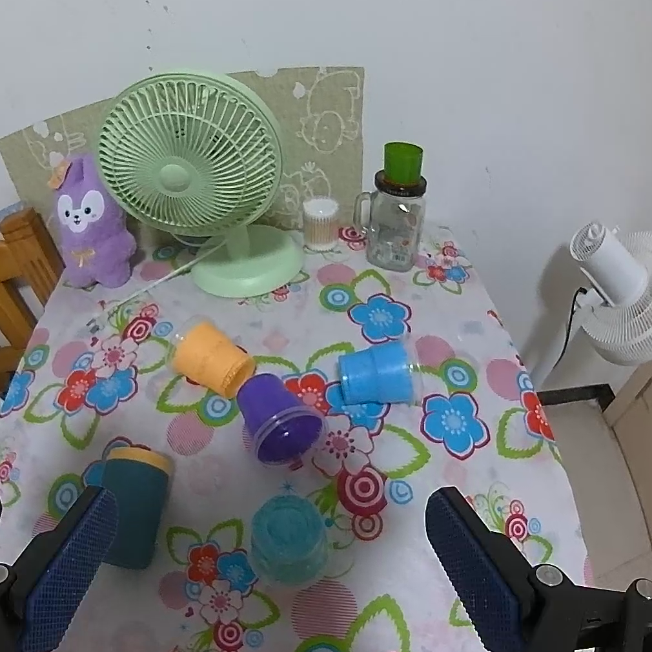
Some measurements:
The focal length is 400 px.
Seen from the camera, of the small container at pixel <290, 534> and the purple cup at pixel <264, 391> the further one is the purple cup.
End to end, the purple cup at pixel <264, 391> spans about 9.2 centimeters.
The real-world width of the purple cup at pixel <264, 391> is close to 5.9 centimeters.
